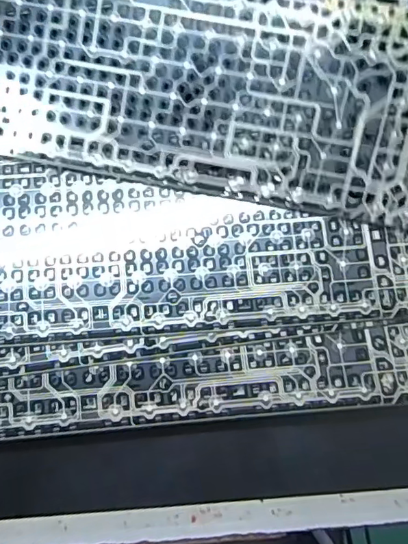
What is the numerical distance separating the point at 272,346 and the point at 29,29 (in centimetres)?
23.6

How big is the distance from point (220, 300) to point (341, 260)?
78 millimetres

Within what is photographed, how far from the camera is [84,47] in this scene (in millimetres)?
259

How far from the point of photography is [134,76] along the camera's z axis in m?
0.266

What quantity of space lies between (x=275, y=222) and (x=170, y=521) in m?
0.188

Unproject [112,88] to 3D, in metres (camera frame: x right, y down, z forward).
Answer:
(-0.056, -0.111, 0.267)

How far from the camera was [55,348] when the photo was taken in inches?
10.50

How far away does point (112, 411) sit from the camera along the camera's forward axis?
271 mm

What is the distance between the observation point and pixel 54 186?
0.901ft

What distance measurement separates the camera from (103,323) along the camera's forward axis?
27.3 centimetres

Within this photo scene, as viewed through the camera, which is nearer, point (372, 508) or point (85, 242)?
point (85, 242)

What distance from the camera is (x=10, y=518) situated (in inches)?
11.14

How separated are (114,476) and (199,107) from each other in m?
0.220

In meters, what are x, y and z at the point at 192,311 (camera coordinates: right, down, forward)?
(-0.009, 0.020, 0.284)

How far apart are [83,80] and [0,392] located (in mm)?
186

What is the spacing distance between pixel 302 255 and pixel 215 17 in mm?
150

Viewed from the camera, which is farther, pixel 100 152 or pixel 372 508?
pixel 372 508

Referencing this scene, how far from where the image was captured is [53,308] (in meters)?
0.267

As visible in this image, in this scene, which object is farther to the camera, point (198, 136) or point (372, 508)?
point (372, 508)

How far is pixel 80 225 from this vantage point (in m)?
0.275

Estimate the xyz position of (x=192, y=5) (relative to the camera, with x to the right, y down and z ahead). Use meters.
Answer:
(-0.008, -0.155, 0.258)
